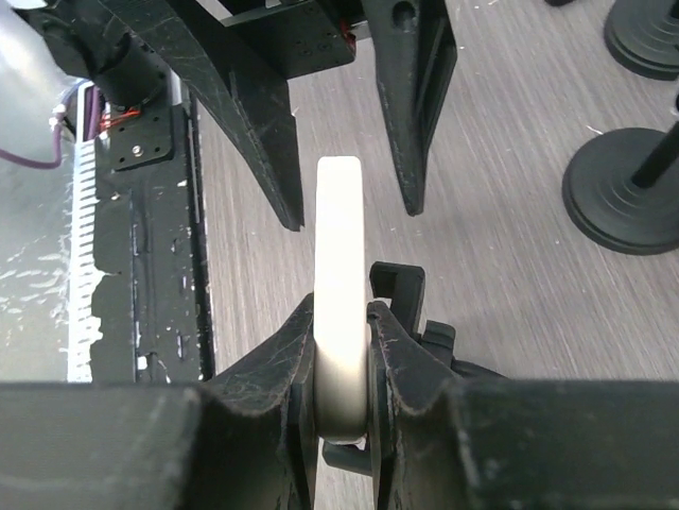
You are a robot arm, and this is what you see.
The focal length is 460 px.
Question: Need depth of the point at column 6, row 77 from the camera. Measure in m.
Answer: About 0.583 m.

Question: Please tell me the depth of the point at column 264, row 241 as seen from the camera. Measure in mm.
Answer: About 430 mm.

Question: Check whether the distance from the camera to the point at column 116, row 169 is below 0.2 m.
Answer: No.

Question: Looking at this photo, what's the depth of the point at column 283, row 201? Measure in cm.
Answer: About 20.8 cm.

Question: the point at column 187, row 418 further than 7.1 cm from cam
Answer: No.

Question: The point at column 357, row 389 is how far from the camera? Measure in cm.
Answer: About 10.0 cm.

